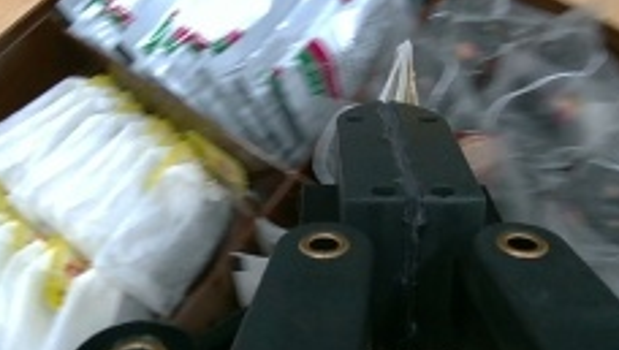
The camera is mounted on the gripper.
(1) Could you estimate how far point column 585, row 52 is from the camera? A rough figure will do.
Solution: 227 mm
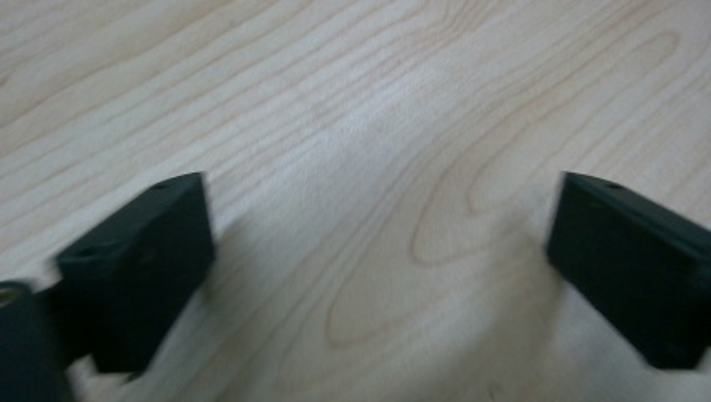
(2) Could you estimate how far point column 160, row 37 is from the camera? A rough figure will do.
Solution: 123 mm
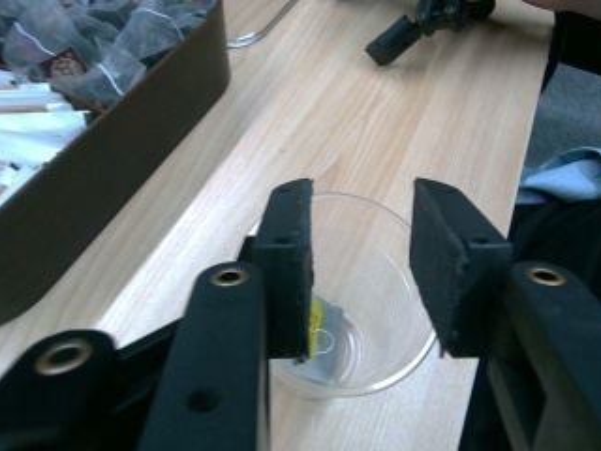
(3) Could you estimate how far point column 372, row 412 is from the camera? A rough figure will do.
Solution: 201 mm
